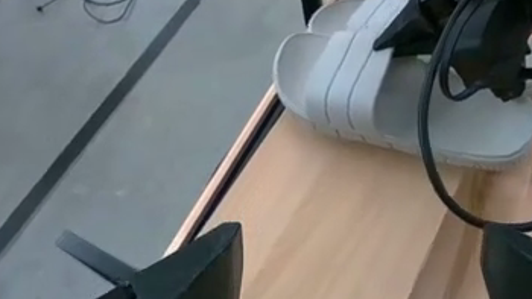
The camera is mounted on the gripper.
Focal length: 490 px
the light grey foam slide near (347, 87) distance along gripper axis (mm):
371
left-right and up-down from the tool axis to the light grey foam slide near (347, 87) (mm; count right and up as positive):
[16, -42]
